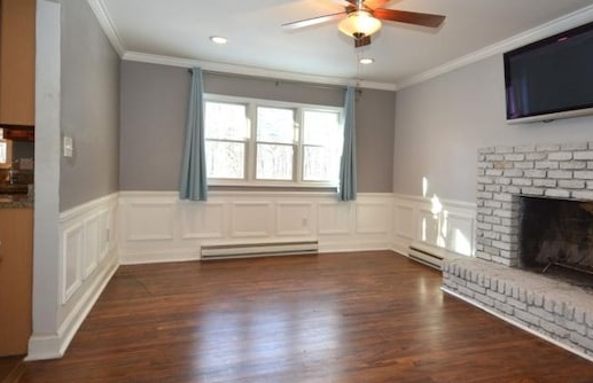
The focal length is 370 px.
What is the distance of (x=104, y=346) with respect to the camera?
2.57 m

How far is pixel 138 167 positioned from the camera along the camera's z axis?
15.5ft

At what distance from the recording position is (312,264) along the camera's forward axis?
478 cm

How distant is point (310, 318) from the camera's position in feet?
9.98

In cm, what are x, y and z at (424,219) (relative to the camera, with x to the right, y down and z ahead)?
(177, 38, 495)

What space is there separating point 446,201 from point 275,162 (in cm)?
238

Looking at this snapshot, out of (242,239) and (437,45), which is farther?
(242,239)

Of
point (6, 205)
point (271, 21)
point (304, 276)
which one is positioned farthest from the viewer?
point (304, 276)

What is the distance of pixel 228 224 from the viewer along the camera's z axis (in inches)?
199

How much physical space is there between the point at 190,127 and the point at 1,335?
2.89 meters

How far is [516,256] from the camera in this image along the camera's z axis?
11.5 ft

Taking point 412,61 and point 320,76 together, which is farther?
point 320,76

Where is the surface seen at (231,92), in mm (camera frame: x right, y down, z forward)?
(-871, -1341, 4982)

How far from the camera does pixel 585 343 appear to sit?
2405mm

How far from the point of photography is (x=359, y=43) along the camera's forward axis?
2.66m

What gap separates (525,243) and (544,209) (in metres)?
0.39

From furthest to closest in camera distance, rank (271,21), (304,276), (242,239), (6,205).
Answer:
(242,239) > (304,276) > (271,21) > (6,205)

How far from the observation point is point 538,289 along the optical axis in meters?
2.86

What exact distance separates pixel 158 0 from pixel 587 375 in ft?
13.5

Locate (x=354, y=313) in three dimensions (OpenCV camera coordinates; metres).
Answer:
(0.51, 1.04, 3.15)

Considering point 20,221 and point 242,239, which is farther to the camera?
point 242,239

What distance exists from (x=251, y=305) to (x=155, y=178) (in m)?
2.35

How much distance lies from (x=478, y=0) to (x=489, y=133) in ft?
5.11
